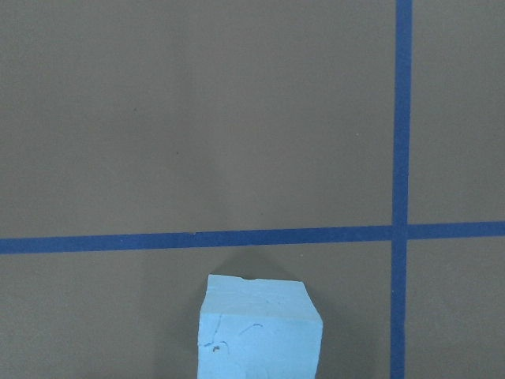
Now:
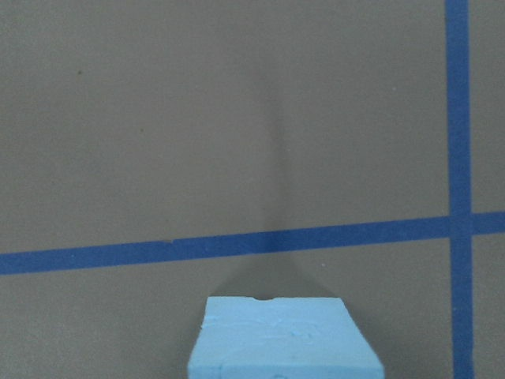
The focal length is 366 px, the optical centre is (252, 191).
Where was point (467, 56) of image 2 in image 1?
[409, 114]
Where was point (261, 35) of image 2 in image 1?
[267, 91]
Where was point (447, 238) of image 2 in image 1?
[390, 241]
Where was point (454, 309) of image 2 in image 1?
[392, 291]
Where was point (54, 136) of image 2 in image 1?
[113, 154]
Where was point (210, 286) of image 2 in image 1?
[220, 266]
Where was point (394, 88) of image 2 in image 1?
[357, 134]
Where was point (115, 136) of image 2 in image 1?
[158, 156]
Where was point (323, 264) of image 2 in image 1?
[301, 255]
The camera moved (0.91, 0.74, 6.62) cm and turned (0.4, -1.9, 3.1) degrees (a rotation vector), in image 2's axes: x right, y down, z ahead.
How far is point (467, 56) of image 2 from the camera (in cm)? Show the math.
Same point in image 1: (409, 114)
Lens distortion: small
Without the rotation = (409, 114) rotated by (-0.4, 1.9, -3.1) degrees = (419, 107)
Shift in y = 107 - 56 = 51 px
Pixels from centre = 107 - 191 = -84 px
Depth = (focal length * move down - pixels from centre * move ahead) / shift = (366 * 0.74 - (-84) * 6.62) / 51 = (270.84 - (-556.08)) / 51 = 826.92 / 51 = 16.2 cm
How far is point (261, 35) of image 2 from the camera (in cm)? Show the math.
Same point in image 1: (267, 91)
Lens distortion: small
Without the rotation = (267, 91) rotated by (-0.4, 1.9, -3.1) degrees = (274, 93)
Shift in y = 93 - 35 = 58 px
Pixels from centre = 93 - 191 = -98 px
Depth = (focal length * move down - pixels from centre * move ahead) / shift = (366 * 0.74 - (-98) * 6.62) / 58 = (270.84 - (-648.76)) / 58 = 919.6 / 58 = 15.9 cm
